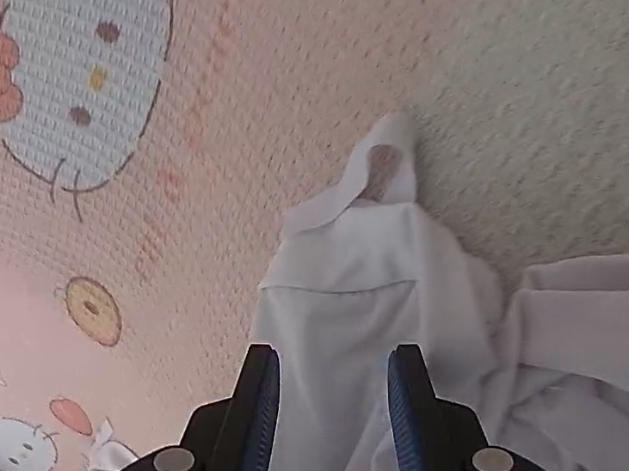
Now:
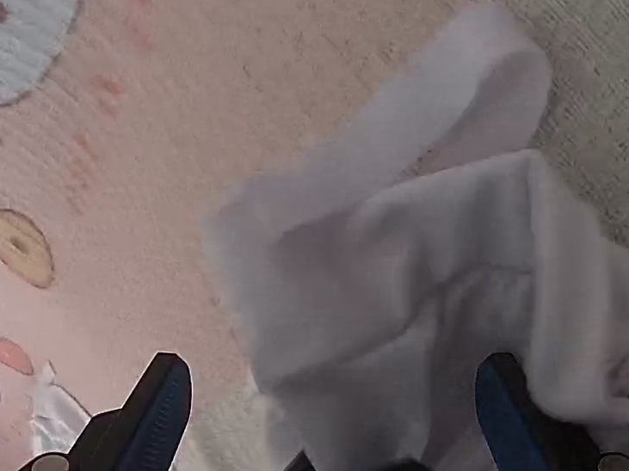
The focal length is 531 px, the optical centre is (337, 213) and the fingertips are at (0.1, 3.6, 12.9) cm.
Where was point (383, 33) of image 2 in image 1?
[347, 138]
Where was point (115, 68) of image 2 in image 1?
[177, 165]
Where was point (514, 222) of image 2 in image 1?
[407, 247]
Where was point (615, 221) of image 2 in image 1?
[475, 242]
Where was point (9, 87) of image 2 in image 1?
[91, 176]
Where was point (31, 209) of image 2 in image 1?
[104, 277]
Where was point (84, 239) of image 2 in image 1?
[149, 302]
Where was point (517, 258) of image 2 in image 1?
[413, 271]
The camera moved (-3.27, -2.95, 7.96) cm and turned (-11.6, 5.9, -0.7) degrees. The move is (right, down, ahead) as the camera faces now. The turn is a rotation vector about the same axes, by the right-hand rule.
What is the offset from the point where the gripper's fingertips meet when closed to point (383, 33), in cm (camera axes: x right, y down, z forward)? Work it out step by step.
Same point in image 1: (347, 138)
Lens distortion: small
Without the rotation = (347, 138) rotated by (11.6, -5.9, 0.7) degrees = (293, 23)
Parallax in x = 293 - 383 = -90 px
Pixels from centre = 293 - 337 = -44 px
Depth = (focal length * move right - pixels from centre * move ahead) / parallax = (531 * (-3.27) - (-44) * 7.96) / (-90) = (-1736.37 - (-350.24)) / (-90) = -1386.13 / (-90) = 15.4 cm
Right of the camera ~ 1.4 cm
Down from the camera ~ -5.5 cm
From the fingertips = (right, down, depth) - fingertips = (1.4, -5.5, 15.4) - (0.1, 3.6, 12.9) = (1.3, -9.1, 2.5) cm
Between the fingers? no
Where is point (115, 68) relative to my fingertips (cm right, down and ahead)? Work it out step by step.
Same point in image 1: (177, 165)
Lens distortion: too large to triangulate
Estimated depth ~ 24.6 cm
Right of the camera ~ -11.3 cm
Down from the camera ~ -7.4 cm
From the fingertips = (right, down, depth) - fingertips = (-11.3, -7.4, 24.6) - (0.1, 3.6, 12.9) = (-11.4, -11.0, 11.7) cm
Between the fingers? no
